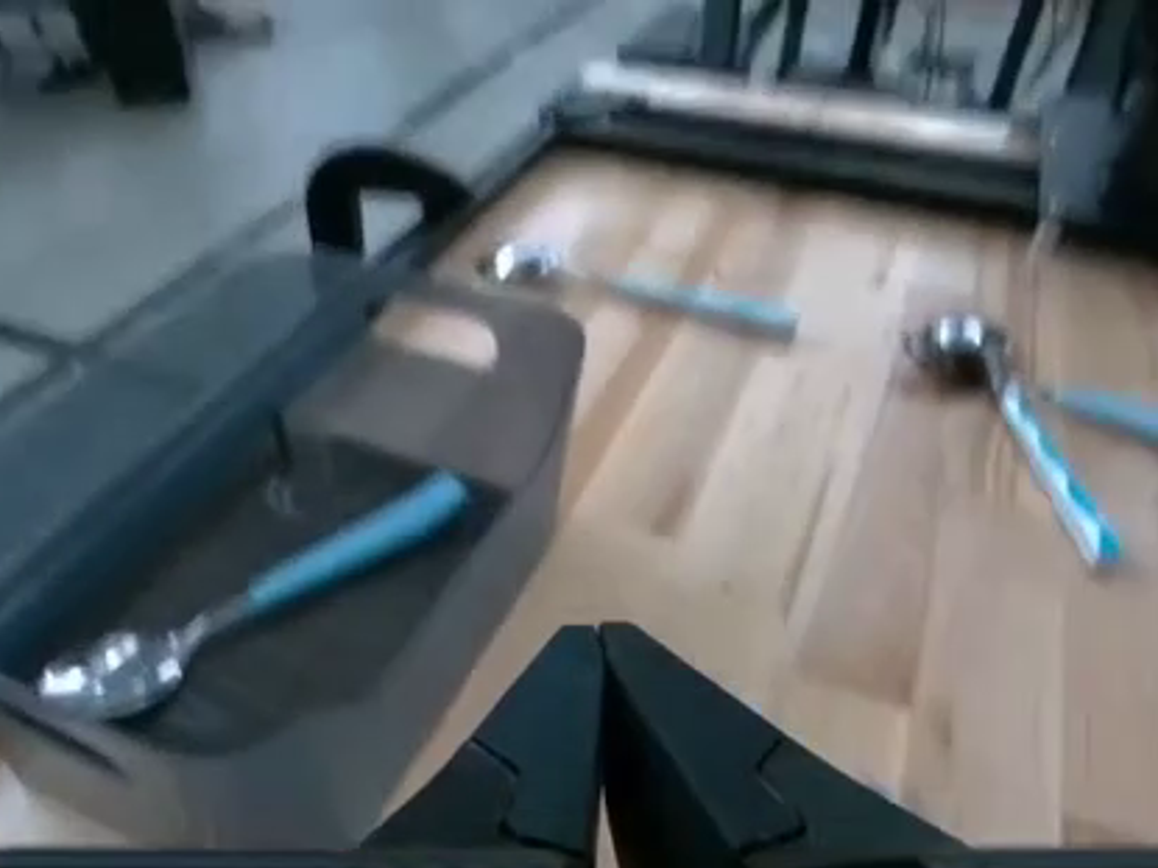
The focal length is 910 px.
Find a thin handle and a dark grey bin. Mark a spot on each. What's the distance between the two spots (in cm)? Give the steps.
Thin handle: at (1078, 512), depth: about 34.4 cm
Dark grey bin: at (258, 420), depth: about 37.3 cm
Gap in the image plane: about 32.4 cm
Depth gap = 37.3 - 34.4 = 2.9 cm
Straight-line distance = sqrt(gap in the image plane^2 + depth gap^2) = sqrt(32.4^2 + 2.9^2) = 32.5 cm
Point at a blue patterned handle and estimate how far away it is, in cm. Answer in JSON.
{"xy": [718, 305], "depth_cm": 46.3}
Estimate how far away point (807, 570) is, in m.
0.33
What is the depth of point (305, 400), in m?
0.39
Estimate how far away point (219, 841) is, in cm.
21.9
